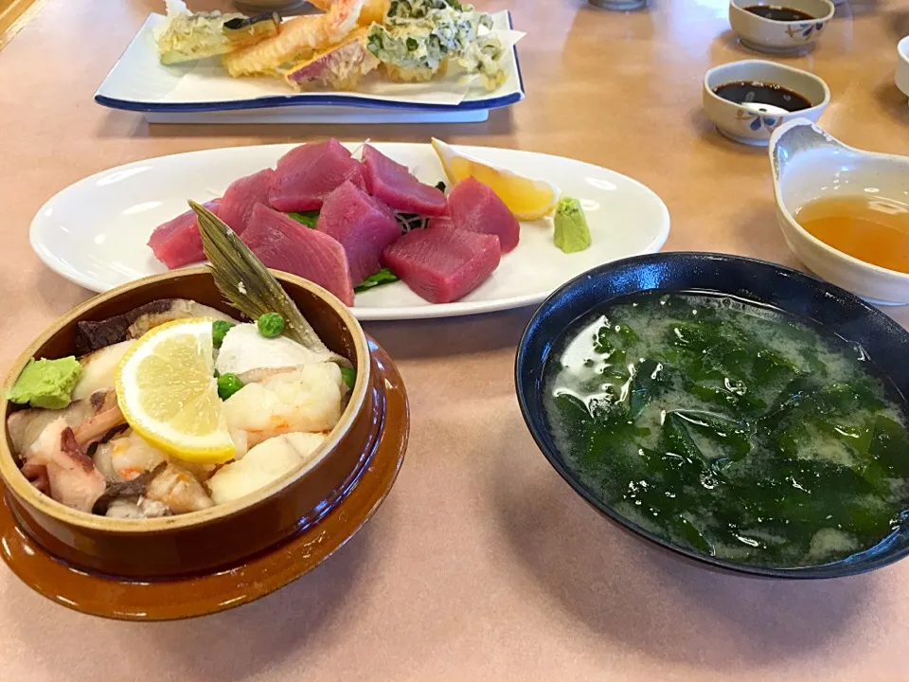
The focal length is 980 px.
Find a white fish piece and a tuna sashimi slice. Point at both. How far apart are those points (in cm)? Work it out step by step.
White fish piece: pixel (288, 403), depth ≈ 34.8 cm
Tuna sashimi slice: pixel (443, 261), depth ≈ 45.4 cm
Offset in the image plane ≈ 8.0 cm
Depth offset = 45.4 - 34.8 = 10.6 cm
Straight-line distance = √(offset in the image plane² + depth offset²) = √(8.0² + 10.6²) = 13.3 cm
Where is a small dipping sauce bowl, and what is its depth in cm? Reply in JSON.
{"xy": [760, 98], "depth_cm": 60.9}
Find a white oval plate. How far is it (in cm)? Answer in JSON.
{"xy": [163, 190], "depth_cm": 51.9}
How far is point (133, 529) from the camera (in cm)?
30.4
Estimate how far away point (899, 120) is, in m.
0.629
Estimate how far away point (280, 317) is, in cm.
37.1
